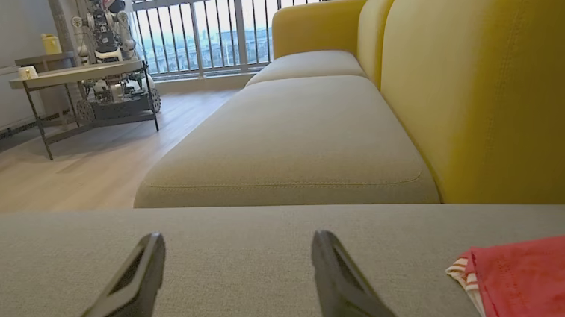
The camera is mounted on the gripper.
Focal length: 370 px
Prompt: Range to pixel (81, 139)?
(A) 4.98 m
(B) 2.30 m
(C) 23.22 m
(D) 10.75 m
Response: B

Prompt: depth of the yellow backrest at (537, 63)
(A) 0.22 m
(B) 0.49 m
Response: B

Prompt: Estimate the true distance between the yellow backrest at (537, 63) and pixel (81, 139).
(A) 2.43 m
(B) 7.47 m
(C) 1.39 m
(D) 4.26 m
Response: A

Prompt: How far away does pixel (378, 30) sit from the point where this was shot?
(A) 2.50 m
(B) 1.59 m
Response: B

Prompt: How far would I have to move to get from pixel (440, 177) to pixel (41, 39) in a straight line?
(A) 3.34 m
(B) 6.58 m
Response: A

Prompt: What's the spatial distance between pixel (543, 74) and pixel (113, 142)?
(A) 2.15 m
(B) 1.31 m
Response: A

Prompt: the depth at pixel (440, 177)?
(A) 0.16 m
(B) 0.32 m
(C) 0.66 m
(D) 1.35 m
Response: C

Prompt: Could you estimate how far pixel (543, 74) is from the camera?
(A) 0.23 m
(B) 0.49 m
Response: B

